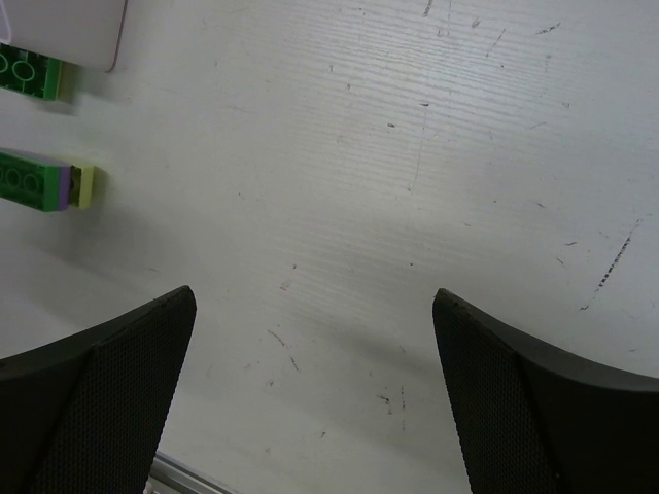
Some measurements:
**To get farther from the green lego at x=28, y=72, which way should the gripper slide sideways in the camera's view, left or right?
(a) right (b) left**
(a)

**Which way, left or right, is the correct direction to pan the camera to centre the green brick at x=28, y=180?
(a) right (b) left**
(b)

